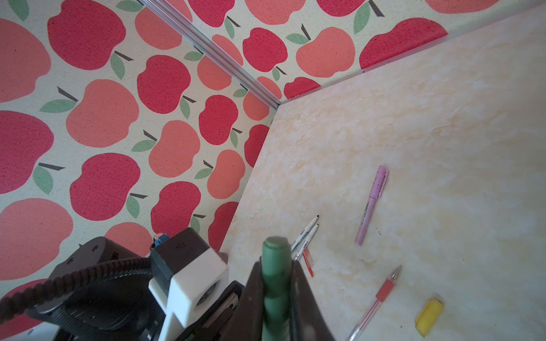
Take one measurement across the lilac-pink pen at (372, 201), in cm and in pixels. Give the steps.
True size ~ 13.6 cm
Edge pixels: (358, 245), (384, 166)
Size in the image = sqrt((384 - 358)**2 + (245 - 166)**2) = 83 px
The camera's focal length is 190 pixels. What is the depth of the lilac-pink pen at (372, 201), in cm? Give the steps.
Depth = focal length * true size / size in the image = 190 * 13.6 / 83 = 31.1 cm
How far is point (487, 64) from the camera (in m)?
0.293
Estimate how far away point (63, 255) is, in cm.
50.5
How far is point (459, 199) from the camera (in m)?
0.253
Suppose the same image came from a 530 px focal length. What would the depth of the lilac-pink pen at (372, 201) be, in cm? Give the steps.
Depth = focal length * true size / size in the image = 530 * 13.6 / 83 = 86.8 cm
